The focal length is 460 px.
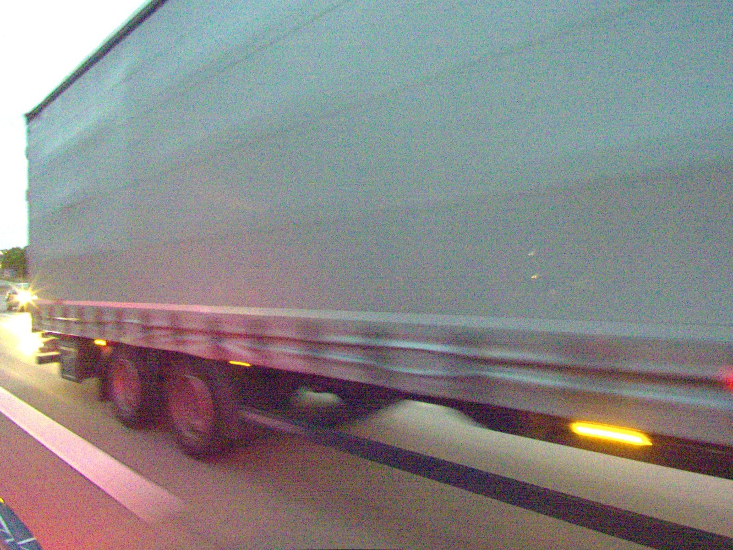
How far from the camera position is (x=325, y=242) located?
268cm

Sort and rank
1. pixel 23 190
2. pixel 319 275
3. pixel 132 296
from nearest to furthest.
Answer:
pixel 319 275 < pixel 132 296 < pixel 23 190

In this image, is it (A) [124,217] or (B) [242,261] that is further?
(A) [124,217]

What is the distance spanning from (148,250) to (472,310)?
10.7 ft

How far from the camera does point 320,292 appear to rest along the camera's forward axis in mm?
2712

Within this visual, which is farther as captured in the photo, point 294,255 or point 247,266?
point 247,266

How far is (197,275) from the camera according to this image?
353cm

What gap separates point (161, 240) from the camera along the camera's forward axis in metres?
3.95

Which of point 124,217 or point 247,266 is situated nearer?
point 247,266

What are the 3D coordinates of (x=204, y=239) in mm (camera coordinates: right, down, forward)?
(-1266, -264, 3530)

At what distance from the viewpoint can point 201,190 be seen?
11.2 ft

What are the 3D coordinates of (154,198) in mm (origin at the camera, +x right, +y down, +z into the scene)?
(-1887, -660, 4007)

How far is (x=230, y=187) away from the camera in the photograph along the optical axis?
3.31m

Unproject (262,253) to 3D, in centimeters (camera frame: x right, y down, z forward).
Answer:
(-70, -14, 307)

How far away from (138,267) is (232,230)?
1.61 metres

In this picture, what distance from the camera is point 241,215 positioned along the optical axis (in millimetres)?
3140

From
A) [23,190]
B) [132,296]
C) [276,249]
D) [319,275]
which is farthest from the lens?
[23,190]

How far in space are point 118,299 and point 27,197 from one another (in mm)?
3710

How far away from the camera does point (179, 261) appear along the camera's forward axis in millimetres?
3760

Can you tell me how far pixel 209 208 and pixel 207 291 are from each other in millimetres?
599

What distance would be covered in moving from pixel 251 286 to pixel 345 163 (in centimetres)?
110

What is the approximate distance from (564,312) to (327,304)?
1.23m

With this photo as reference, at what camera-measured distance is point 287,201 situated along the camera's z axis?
9.46ft
